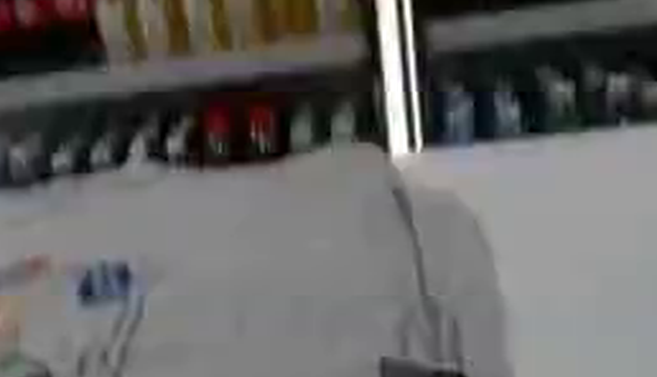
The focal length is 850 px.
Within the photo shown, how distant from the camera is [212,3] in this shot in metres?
1.36

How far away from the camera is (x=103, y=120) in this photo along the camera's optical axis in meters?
1.47

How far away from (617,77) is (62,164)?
91.8 centimetres

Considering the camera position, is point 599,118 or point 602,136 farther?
point 599,118

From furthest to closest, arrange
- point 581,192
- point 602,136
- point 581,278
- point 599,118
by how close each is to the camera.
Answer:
point 599,118 > point 602,136 > point 581,192 > point 581,278

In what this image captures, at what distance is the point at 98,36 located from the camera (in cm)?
138.6

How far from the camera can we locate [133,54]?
54.76 inches

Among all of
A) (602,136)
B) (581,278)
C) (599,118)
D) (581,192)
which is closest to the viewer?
(581,278)

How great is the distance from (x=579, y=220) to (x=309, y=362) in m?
0.18

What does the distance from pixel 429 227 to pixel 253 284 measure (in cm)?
10.6

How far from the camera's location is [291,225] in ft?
1.66

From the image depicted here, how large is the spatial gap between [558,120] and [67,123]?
0.83 m

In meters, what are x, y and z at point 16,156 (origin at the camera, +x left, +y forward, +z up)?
(0.562, 1.456, 0.058)

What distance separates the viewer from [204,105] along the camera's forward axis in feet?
4.76

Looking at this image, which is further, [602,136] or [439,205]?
[602,136]

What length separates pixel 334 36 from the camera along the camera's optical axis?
53.41 inches

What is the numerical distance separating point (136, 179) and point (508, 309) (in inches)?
11.88

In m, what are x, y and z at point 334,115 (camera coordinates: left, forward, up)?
(-0.005, 1.432, 0.120)

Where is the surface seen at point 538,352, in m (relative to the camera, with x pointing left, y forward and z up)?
(-0.087, 0.373, -0.070)

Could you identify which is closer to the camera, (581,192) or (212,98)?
(581,192)

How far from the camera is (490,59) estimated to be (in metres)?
1.42

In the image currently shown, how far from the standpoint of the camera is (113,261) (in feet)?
1.60

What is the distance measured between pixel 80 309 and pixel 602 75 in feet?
3.63
